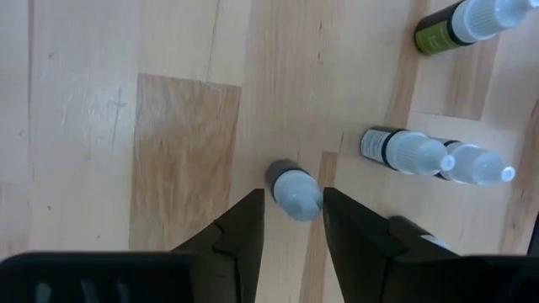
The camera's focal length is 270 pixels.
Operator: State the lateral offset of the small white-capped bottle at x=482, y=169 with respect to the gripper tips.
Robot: right: 7.2 cm
